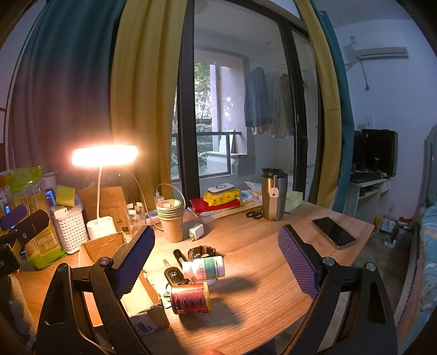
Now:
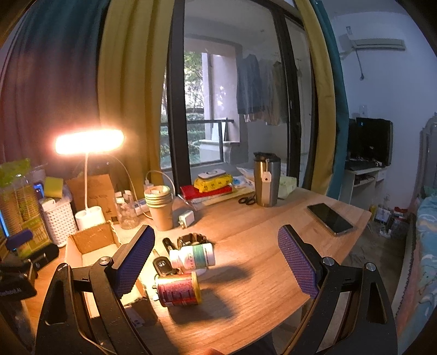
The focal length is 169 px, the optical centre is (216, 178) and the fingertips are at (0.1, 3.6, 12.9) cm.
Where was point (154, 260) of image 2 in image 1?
[165, 271]
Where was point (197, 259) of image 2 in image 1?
[208, 270]
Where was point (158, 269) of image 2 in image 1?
[170, 279]
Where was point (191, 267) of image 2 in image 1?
[201, 278]
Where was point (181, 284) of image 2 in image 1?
[193, 293]
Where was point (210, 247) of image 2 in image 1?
[220, 259]
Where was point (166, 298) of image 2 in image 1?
[179, 305]
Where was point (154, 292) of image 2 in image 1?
[166, 301]
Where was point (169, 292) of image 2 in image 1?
[181, 300]
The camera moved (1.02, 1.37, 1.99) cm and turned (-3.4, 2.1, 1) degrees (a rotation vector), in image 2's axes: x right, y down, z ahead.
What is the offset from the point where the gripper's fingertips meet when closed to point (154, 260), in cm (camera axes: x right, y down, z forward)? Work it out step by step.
Match in image 1: (165, 271)
Lens distortion: too large to triangulate
Estimated depth ~ 29.6 cm
Right of the camera ~ -12.6 cm
Down from the camera ~ 16.7 cm
From the fingertips = (right, down, depth) - fingertips = (-12.6, 16.7, 29.6) - (0.1, 3.6, 12.9) = (-12.7, 13.1, 16.7) cm
Between the fingers? no
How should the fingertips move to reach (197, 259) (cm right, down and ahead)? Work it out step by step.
Match in image 1: (208, 270)
Lens distortion: too large to triangulate
Estimated depth ~ 25.7 cm
Right of the camera ~ -3.2 cm
Down from the camera ~ 13.4 cm
From the fingertips = (right, down, depth) - fingertips = (-3.2, 13.4, 25.7) - (0.1, 3.6, 12.9) = (-3.3, 9.8, 12.8) cm
Between the fingers? no
